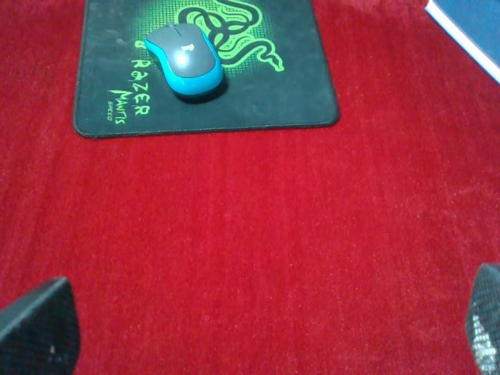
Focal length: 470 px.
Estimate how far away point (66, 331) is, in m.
0.098
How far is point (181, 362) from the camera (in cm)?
32.8
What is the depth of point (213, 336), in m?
0.337
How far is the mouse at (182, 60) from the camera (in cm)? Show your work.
True size ≈ 5.4 cm
Endpoints: (163, 72), (212, 43)
Size in the image = sqrt((212 - 163)^2 + (72 - 43)^2) = 57 px
Depth = focal length * true size / size in the image = 470 * 5.4 / 57 = 44.5 cm
